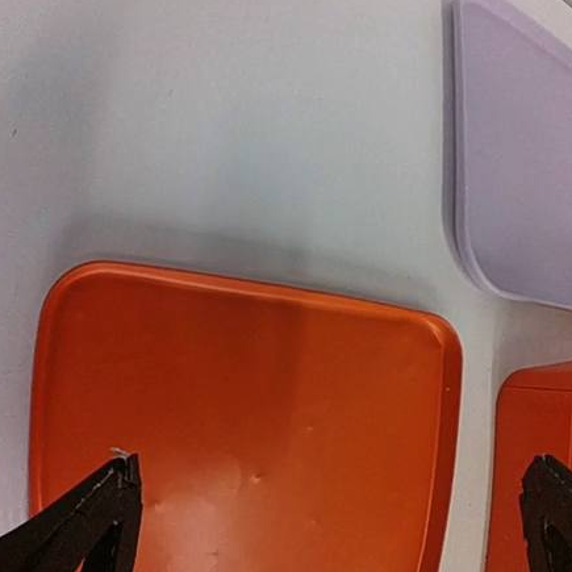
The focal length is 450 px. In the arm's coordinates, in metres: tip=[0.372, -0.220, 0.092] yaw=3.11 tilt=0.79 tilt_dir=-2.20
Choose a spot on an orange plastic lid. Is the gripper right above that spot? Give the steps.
Orange plastic lid: pixel (287, 416)
Where the gripper would land: (227, 427)
Offset right in the picture ≈ 0.026 m
Offset up in the picture ≈ 0.004 m
Picture right, in the arm's axes = (cos(yaw), sin(yaw)) = (cos(3.11), sin(3.11)) = (-1.000, 0.032)
Picture up, in the arm's axes = (-sin(yaw), cos(yaw)) = (-0.032, -1.000)
Move = offset right × picture right + offset up × picture up = 0.026 × (-1.000, 0.032) + 0.004 × (-0.032, -1.000) = (-0.026, -0.003) m
Target = tip + move = (0.372, -0.220) + (-0.026, -0.003) = (0.346, -0.223) m
Length of the move = √((-0.026)² + (-0.003)²) = 0.026 m
Lined up (within 0.02 m)? 0.026 ≥ 0.02, so no
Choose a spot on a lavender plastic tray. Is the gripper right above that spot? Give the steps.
Lavender plastic tray: pixel (564, 214)
Where the gripper would land: (227, 427)
Offset right in the picture ≈ 0.224 m
Offset up in the picture ≈ 0.118 m
Picture right, in the arm's axes = (cos(yaw), sin(yaw)) = (cos(3.11), sin(3.11)) = (-1.000, 0.032)
Picture up, in the arm's axes = (-sin(yaw), cos(yaw)) = (-0.032, -1.000)
Move = offset right × picture right + offset up × picture up = 0.224 × (-1.000, 0.032) + 0.118 × (-0.032, -1.000) = (-0.228, -0.111) m
Target = tip + move = (0.372, -0.220) + (-0.228, -0.111) = (0.144, -0.331) m
Length of the move = √((-0.228)² + (-0.111)²) = 0.254 m
Lined up (within 0.02 m)? 0.254 ≥ 0.02, so no
